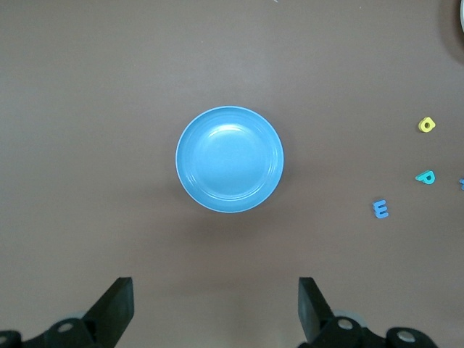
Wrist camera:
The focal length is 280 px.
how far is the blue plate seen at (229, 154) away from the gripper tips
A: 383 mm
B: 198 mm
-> A
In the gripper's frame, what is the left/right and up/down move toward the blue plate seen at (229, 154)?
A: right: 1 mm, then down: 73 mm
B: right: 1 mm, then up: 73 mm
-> B
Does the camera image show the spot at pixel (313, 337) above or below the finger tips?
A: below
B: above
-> A
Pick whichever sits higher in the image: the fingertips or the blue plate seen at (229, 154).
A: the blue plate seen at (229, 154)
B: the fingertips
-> A
